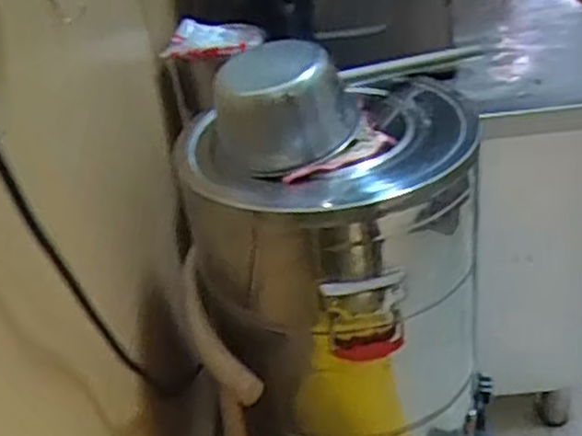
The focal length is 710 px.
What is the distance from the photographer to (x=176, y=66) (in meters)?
1.209

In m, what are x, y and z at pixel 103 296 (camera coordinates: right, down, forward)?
(-0.284, 0.119, 1.081)

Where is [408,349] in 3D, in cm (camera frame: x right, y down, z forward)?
(14.0, 15.6, 85.2)

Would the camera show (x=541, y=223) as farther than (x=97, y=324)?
Yes

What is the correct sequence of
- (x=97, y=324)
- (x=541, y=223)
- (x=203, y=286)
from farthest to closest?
1. (x=541, y=223)
2. (x=203, y=286)
3. (x=97, y=324)

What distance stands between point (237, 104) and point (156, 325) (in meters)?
0.467

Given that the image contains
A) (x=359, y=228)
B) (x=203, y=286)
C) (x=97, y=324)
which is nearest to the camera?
(x=97, y=324)

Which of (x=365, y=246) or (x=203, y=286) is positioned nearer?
(x=365, y=246)

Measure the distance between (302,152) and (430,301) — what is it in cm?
22.8

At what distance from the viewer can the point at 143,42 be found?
1.074m

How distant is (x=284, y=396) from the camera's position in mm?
914

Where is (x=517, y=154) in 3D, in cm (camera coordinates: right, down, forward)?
(36.4, -10.2, 115.3)

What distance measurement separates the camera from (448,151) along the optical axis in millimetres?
804

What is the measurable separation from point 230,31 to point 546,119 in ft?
1.850

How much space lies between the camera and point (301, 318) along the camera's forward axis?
820 millimetres

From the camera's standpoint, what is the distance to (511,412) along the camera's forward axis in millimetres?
1486

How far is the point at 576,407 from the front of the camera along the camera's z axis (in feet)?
5.034

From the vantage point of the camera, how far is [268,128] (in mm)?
788

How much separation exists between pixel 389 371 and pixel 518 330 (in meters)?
0.602

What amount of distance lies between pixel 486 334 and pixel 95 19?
2.950 ft

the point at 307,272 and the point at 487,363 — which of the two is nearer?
the point at 307,272

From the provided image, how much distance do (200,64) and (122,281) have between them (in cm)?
38.5

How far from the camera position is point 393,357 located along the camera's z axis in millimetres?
855
